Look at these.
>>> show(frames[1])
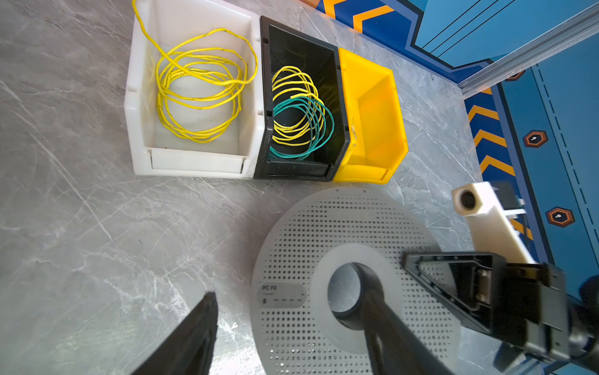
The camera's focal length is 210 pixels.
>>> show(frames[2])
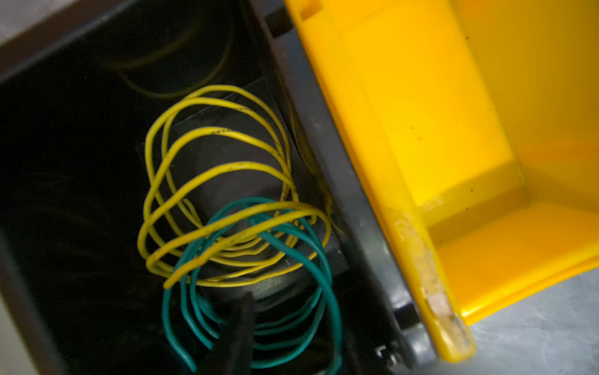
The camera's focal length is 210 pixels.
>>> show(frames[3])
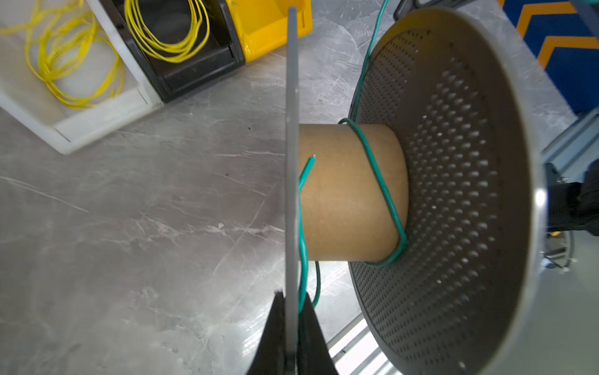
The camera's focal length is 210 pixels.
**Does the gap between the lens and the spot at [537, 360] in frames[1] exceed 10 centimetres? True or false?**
True.

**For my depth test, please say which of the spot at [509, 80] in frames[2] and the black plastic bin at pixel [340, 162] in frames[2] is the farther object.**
The spot at [509, 80] in frames[2].

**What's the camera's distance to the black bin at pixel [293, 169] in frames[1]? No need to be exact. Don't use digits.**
Twenty-eight centimetres.

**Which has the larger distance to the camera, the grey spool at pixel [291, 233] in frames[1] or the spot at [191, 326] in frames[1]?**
The grey spool at pixel [291, 233] in frames[1].

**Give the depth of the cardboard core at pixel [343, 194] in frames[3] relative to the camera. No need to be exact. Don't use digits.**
Eleven centimetres.

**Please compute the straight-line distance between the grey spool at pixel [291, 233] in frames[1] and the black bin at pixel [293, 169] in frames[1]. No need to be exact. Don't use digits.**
Nine centimetres.

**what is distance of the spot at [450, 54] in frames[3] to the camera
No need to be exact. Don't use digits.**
Eight centimetres.

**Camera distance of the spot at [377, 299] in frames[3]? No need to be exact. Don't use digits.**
Thirteen centimetres.

